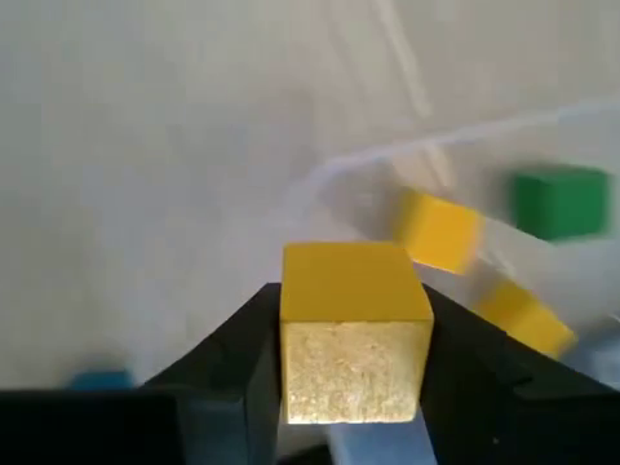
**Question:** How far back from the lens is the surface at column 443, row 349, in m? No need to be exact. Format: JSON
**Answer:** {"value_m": 0.08}

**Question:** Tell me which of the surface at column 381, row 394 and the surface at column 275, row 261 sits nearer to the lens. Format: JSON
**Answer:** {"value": "surface at column 381, row 394"}

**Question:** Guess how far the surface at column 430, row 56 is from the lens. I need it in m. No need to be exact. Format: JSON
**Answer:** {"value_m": 0.20}

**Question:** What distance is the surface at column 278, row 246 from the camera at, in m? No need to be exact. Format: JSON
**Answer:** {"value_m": 0.22}

